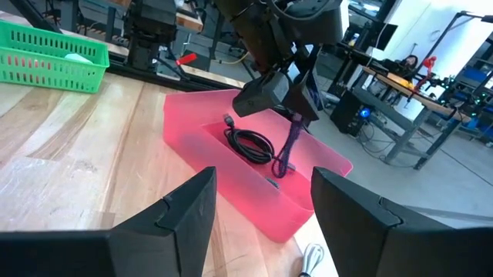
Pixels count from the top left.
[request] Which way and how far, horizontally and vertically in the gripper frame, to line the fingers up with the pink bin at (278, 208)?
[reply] Right: 25 mm, then down: 115 mm.
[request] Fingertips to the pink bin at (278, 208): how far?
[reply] 177 mm.
